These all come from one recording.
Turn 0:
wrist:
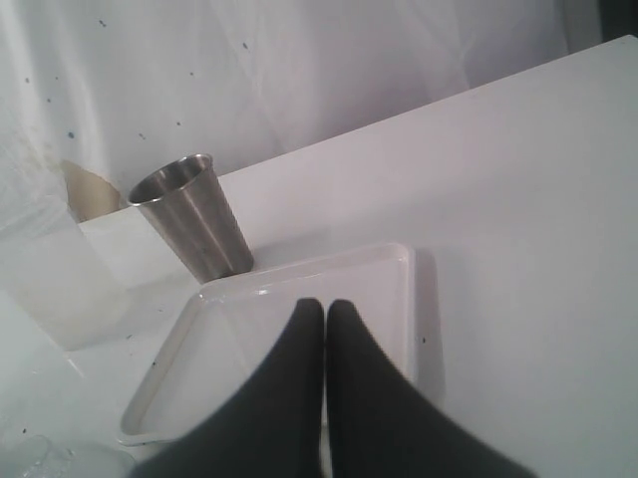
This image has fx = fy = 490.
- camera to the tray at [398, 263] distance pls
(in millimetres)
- I'd say 422 millimeters.
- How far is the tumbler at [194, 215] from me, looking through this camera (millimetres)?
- Approximately 462 millimeters.
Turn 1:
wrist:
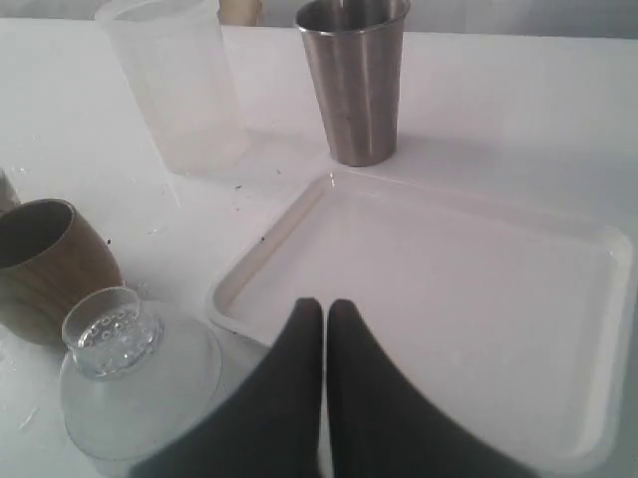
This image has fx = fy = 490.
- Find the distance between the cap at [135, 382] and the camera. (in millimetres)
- It's 229 millimeters away.
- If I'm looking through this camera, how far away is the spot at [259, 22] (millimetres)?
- I'd estimate 807 millimeters.
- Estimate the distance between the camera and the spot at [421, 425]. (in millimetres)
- Roughly 68 millimeters from the viewpoint.
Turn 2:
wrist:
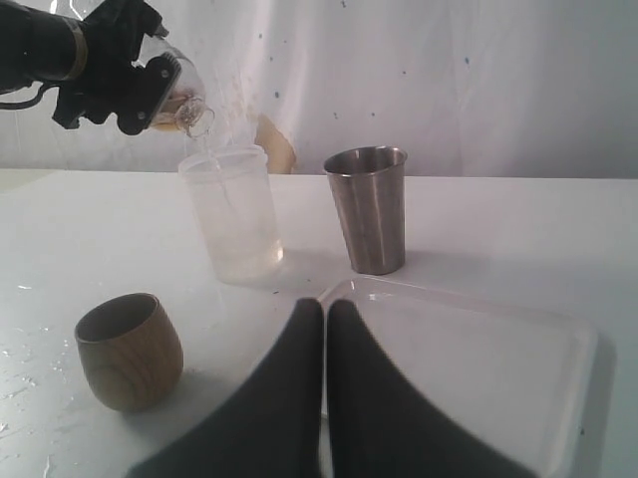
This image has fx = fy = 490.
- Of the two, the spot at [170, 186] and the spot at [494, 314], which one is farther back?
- The spot at [170, 186] sits farther back.
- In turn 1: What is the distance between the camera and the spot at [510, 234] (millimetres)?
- 344 millimeters or so.
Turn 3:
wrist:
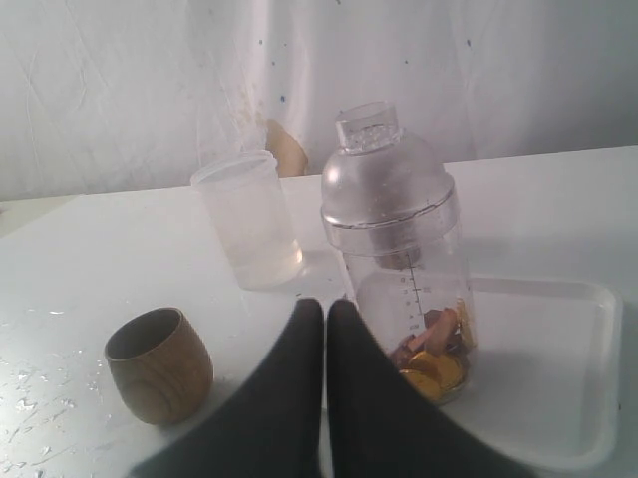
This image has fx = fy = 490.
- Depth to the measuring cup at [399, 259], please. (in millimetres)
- The camera is 299 millimeters from the measuring cup at [399, 259].
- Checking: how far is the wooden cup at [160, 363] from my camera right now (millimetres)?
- About 383 millimeters from the camera.
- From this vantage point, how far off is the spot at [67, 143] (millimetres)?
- Roughly 1327 millimeters from the viewpoint.
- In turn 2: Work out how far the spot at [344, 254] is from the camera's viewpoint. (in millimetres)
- Roughly 593 millimeters from the viewpoint.
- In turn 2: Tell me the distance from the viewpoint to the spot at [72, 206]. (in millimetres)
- That's 998 millimeters.
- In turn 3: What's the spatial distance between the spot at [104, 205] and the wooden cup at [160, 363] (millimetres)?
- Somewhere around 901 millimeters.
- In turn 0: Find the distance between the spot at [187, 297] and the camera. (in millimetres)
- I'd say 489 millimeters.
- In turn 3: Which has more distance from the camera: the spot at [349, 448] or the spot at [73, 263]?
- Looks like the spot at [73, 263].
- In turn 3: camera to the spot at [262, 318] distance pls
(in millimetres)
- It's 521 millimeters away.
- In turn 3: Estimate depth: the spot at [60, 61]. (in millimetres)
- Roughly 1171 millimeters from the viewpoint.
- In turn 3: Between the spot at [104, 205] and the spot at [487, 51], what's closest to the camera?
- The nearer one is the spot at [487, 51].
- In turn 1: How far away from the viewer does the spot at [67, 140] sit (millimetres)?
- Estimated at 574 millimeters.
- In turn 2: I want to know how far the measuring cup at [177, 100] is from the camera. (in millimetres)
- Somewhere near 451 millimeters.
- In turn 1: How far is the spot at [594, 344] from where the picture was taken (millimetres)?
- That's 269 millimeters.
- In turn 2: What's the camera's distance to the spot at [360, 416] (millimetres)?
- About 70 millimeters from the camera.
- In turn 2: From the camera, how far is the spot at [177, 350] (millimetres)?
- I'd estimate 415 millimeters.
